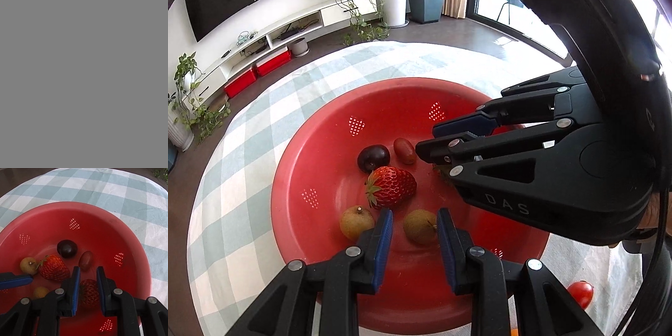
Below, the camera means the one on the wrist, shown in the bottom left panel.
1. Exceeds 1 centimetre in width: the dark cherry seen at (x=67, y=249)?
yes
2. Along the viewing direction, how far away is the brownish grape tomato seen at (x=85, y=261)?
It's about 15 centimetres away.
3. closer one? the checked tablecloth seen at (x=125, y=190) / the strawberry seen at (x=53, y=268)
Looks like the strawberry.
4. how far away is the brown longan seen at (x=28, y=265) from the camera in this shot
Maybe 14 centimetres.
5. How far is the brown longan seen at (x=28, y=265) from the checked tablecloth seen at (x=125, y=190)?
Just about 26 centimetres.
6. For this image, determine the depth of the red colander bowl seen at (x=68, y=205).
I'd say 15 centimetres.
